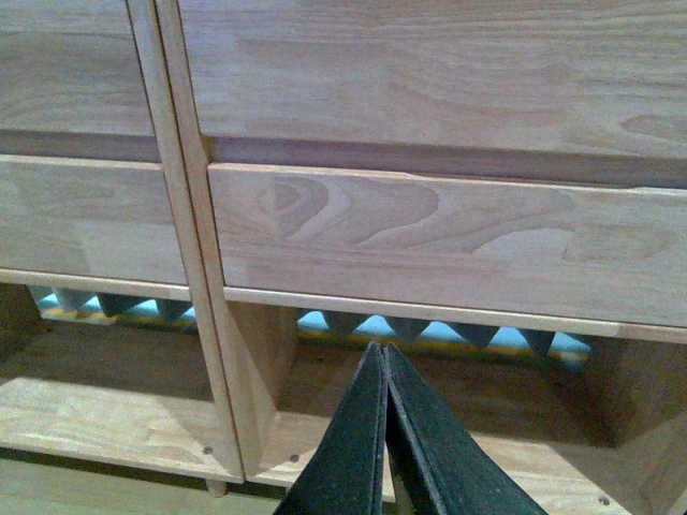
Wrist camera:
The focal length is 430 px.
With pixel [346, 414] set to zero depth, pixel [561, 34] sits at 21.0cm.
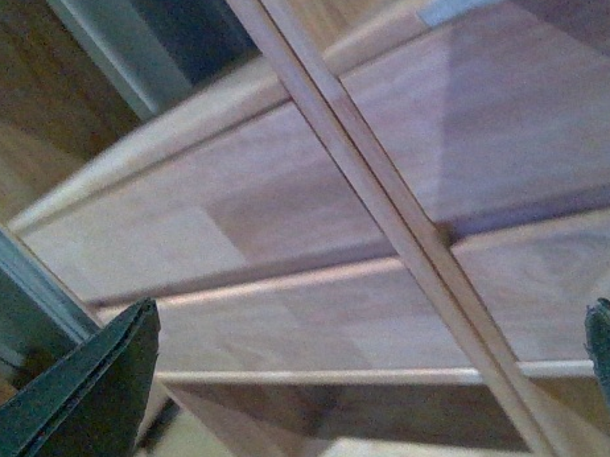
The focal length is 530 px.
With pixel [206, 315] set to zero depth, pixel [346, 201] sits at -21.7cm.
